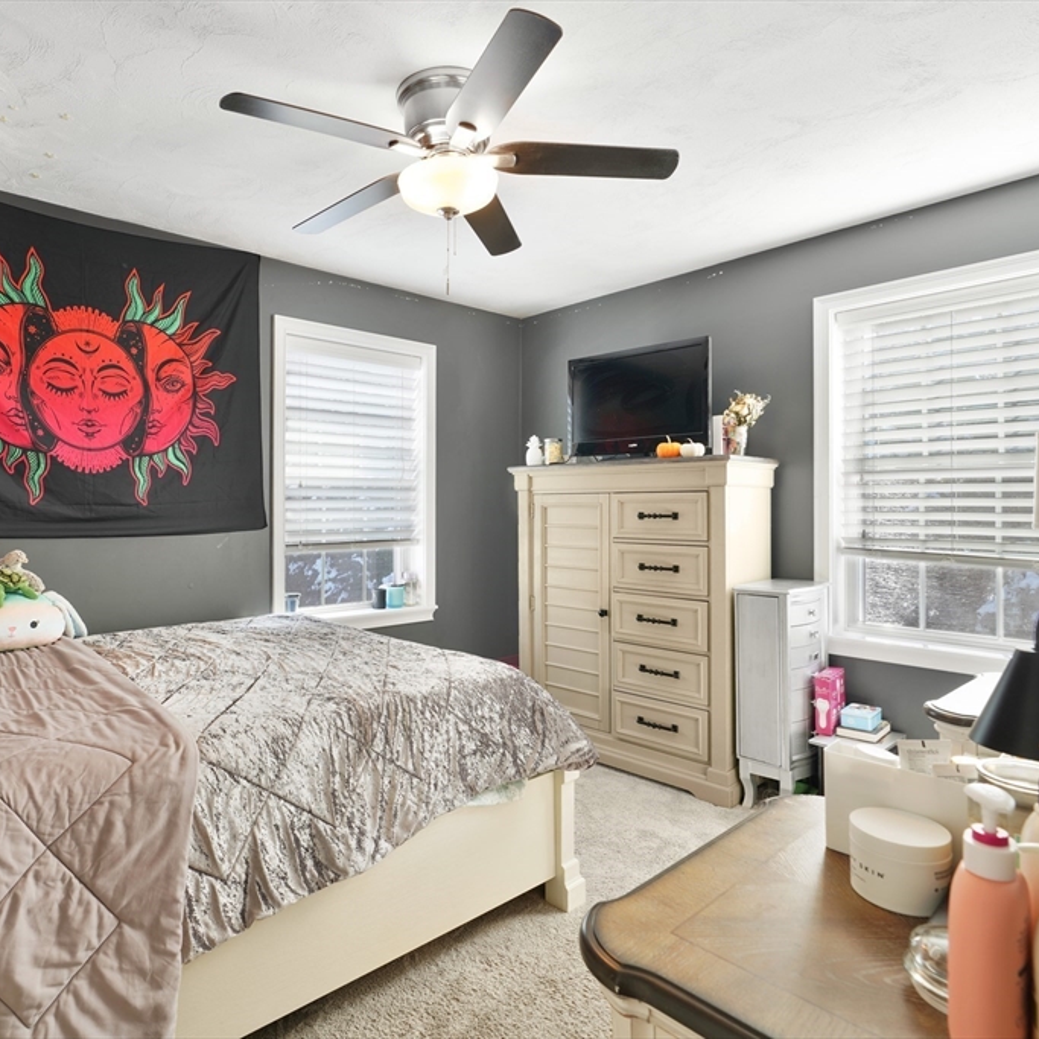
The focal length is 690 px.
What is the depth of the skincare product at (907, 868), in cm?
84.1
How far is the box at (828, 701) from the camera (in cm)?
284.5
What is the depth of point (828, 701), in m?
2.816
